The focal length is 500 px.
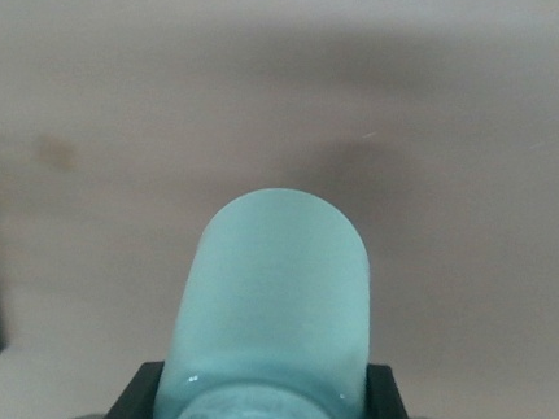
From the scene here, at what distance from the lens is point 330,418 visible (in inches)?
4.81

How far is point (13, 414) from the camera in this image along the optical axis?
1.712 ft

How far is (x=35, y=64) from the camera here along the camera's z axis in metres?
0.36

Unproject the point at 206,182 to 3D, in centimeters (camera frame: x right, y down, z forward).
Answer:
(-5.3, -2.0, 37.4)

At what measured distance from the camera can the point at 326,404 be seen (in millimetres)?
122

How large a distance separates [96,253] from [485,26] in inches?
13.18

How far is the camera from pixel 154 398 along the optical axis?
5.47 inches

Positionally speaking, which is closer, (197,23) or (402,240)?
(197,23)

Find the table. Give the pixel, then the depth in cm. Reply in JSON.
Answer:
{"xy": [429, 269], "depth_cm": 37.2}

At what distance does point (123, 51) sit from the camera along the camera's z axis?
34.4cm

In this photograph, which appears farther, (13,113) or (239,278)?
(13,113)

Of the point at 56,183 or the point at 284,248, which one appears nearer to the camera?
the point at 284,248

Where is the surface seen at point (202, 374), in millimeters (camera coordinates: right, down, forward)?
(-18, 40, 123)

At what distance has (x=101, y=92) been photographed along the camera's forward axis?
35.9cm

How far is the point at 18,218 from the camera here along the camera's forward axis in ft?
1.37

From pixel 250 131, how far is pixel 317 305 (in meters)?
0.23

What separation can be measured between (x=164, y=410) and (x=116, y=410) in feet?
0.04

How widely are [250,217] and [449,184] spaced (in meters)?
0.21
